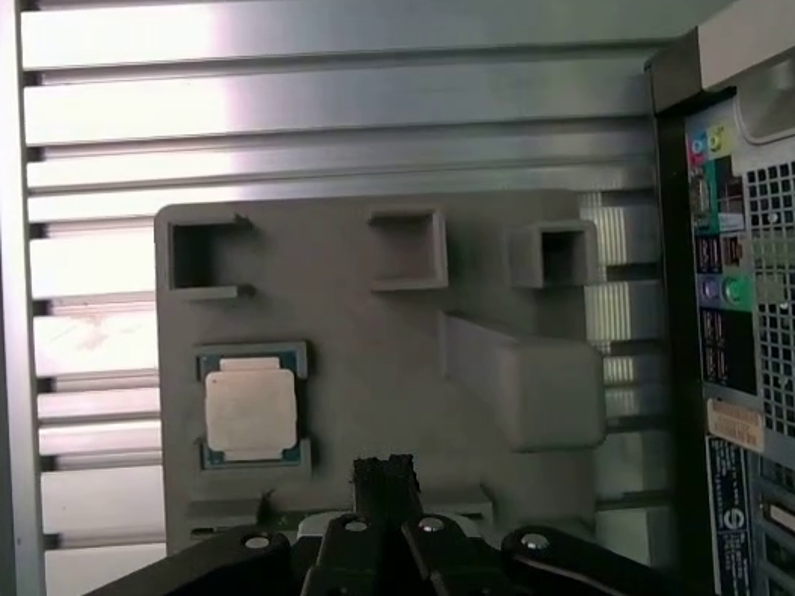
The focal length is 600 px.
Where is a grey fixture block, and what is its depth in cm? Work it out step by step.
Position in the image: (539, 385)
Opposite edges: (523, 338), (523, 451)
Size in pixels = 451 - 338 = 113 px
Physical size ~ 3.1 cm
Depth = focal length * physical size / size in pixels = 600 * 3.1 / 113 = 16.5 cm
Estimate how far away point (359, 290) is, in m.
0.30
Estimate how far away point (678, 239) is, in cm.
29.6
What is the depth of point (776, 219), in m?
0.24
